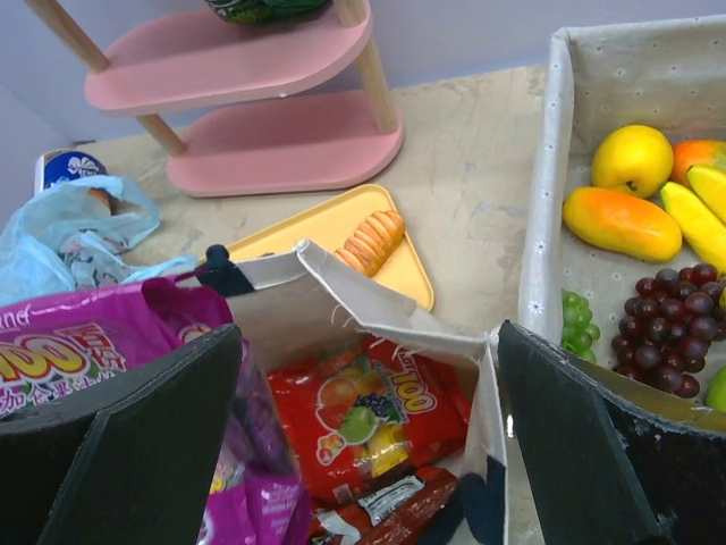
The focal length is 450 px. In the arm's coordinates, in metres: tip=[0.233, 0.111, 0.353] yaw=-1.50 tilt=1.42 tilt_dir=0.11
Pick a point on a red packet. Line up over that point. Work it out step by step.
Red packet: at (363, 414)
Going straight down, the gripper lands at: (463, 461)
Error right in the picture ≈ -0.081 m
Error up in the picture ≈ 0.039 m
Picture right, in the arm's axes = (cos(yaw), sin(yaw)) = (cos(-1.50), sin(-1.50)) = (0.071, -0.997)
Picture up, in the arm's axes = (-sin(yaw), cos(yaw)) = (0.997, 0.071)
Move = error right × picture right + error up × picture up = -0.081 × (0.071, -0.997) + 0.039 × (0.997, 0.071) = (0.033, 0.084) m
Target = tip + move = (0.233, 0.111) + (0.033, 0.084) = (0.266, 0.195) m
Distance to move = √(0.033² + 0.084²) = 0.090 m
Lined up already (within 0.02 m)? 0.090 ≥ 0.02, so no
